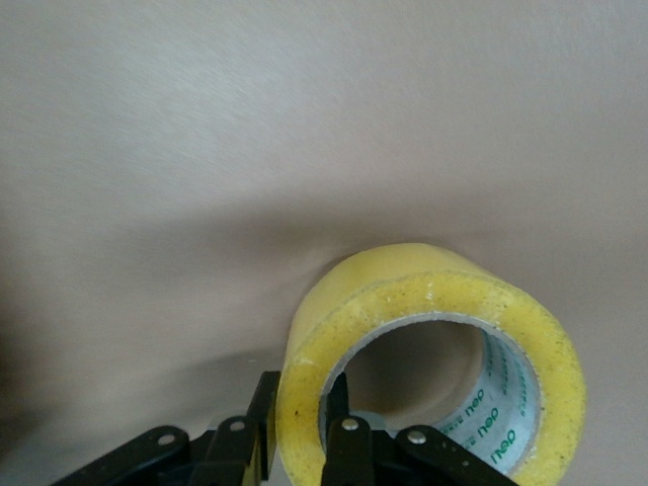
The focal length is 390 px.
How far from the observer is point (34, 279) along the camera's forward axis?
0.156 metres

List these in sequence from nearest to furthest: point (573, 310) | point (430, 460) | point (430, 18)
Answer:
1. point (430, 460)
2. point (430, 18)
3. point (573, 310)

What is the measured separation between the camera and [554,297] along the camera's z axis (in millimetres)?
186

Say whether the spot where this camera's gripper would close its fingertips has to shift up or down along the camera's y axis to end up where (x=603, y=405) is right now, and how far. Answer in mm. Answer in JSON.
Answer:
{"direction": "down", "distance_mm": 20}

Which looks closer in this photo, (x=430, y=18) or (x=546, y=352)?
(x=546, y=352)

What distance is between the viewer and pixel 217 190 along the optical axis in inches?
6.21

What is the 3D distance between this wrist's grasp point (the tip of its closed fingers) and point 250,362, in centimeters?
2.8

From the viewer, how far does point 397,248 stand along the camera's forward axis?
0.536 feet

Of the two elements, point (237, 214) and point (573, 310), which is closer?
point (237, 214)

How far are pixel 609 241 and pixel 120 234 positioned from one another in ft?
0.714

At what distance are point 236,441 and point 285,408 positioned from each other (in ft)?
0.090

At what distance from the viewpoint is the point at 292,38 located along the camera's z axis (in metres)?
0.150

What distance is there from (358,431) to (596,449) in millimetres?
173

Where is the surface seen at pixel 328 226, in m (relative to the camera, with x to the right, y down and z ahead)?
(0.001, -0.009, 0.167)

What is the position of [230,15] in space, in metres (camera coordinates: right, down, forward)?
(-0.036, -0.087, 0.146)

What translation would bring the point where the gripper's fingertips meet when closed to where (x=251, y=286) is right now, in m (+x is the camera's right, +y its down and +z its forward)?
(-0.022, -0.046, 0.003)

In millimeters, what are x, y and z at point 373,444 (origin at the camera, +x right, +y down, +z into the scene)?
(14, 58, 115)

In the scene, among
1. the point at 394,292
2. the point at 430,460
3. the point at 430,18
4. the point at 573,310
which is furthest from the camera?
the point at 573,310

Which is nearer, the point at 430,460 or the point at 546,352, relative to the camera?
the point at 430,460

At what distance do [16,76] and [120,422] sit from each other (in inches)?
5.67

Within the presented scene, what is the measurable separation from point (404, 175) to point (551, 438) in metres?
0.113

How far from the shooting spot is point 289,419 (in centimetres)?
13.5

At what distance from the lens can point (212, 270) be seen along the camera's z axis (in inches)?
6.45

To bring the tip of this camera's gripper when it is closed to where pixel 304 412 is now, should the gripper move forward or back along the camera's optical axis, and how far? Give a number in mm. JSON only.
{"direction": "back", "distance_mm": 30}

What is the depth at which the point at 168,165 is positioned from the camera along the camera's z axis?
15.4cm

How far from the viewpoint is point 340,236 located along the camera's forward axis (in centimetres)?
16.8

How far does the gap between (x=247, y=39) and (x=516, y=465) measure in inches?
7.39
